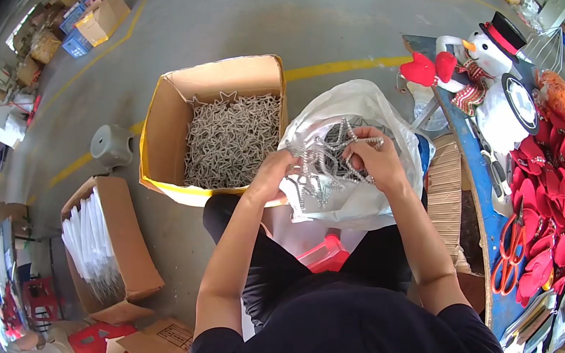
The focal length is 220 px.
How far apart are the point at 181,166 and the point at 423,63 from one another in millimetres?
1013

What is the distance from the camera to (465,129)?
1.284 feet

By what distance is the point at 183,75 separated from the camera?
0.817 m

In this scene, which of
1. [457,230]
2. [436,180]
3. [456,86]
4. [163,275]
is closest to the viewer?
[456,86]

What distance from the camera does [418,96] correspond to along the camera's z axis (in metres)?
1.052

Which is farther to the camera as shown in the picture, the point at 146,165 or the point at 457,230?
the point at 146,165

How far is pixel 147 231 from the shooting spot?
1.068m

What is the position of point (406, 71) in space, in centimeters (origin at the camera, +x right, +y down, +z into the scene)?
(28.9, -25.5, 43.0)

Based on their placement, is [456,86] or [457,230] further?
[457,230]

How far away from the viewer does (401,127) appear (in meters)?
0.439

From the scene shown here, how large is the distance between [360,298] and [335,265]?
1.122 ft

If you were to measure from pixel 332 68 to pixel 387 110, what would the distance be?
2.735 ft

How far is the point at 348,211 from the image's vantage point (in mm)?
536

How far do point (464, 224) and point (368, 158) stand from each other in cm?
87.6

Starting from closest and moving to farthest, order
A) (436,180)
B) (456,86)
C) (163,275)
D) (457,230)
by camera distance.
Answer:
(456,86)
(457,230)
(436,180)
(163,275)

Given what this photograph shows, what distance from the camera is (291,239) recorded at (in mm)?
1040

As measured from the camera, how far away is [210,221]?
24.36 inches

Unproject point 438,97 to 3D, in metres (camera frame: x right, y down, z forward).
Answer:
(0.375, -0.199, 0.424)

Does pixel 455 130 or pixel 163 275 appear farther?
pixel 163 275

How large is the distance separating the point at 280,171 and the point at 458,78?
0.559 m

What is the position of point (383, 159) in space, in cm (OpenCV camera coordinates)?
(15.5, -2.8, 32.1)

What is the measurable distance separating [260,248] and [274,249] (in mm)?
34

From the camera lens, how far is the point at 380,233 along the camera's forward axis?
22.68 inches
